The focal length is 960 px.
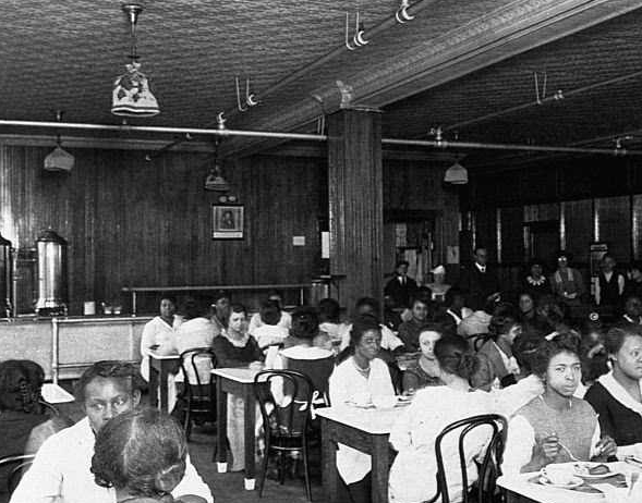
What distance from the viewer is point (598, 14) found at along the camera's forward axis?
248 inches

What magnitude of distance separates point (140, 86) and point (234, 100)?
4607 mm

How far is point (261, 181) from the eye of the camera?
1577 cm

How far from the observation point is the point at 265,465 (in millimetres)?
6338

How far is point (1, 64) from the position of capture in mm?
9205

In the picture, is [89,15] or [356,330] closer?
[356,330]

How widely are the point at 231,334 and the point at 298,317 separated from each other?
0.99 meters

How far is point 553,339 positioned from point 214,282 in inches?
450

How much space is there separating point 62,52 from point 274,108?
3544 millimetres

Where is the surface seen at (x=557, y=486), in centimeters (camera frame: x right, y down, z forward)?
(84, 84, 338)

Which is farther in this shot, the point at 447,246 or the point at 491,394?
the point at 447,246

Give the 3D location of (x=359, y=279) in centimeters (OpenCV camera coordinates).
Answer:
(40, 29, 1012)

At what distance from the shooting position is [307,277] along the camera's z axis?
1606 cm

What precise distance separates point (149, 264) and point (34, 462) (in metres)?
12.0

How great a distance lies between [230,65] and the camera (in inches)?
363

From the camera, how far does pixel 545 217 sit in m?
15.8

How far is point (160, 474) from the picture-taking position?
7.46 ft

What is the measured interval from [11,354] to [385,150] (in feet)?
23.6

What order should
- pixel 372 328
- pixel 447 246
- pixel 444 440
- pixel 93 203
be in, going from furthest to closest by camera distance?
pixel 447 246, pixel 93 203, pixel 372 328, pixel 444 440

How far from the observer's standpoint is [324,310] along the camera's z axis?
8344 mm

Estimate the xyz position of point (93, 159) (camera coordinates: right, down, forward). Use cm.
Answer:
(-341, -138, 1465)

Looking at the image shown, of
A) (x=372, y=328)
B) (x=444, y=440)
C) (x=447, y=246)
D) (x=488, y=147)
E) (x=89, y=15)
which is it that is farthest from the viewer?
(x=447, y=246)

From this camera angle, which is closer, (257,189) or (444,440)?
(444,440)
